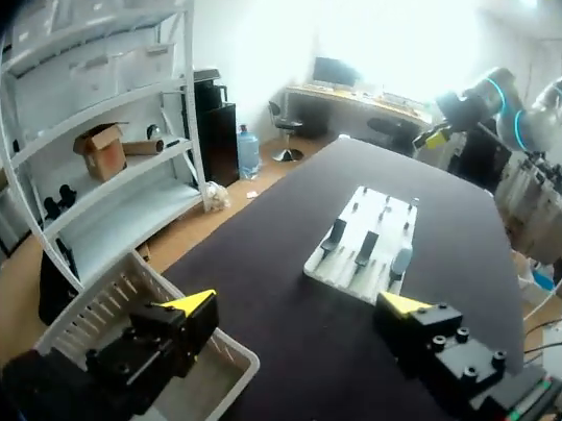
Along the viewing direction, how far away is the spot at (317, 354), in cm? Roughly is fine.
about 23 centimeters
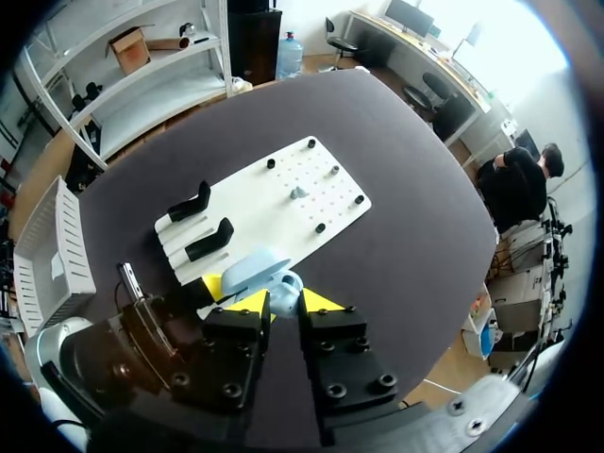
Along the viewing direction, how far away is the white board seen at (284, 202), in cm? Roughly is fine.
about 28 centimeters
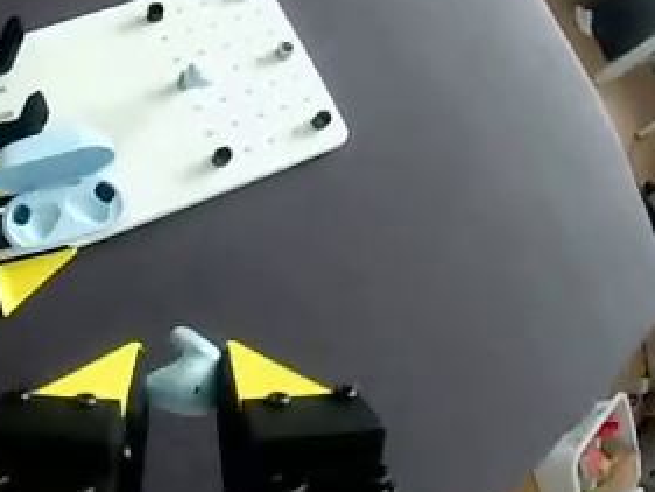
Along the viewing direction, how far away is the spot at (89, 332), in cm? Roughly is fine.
about 27 centimeters
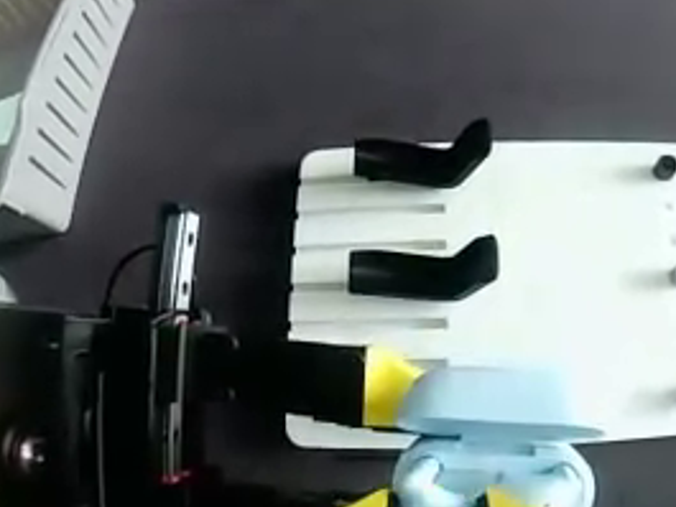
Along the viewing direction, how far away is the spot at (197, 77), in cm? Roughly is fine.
about 36 centimeters
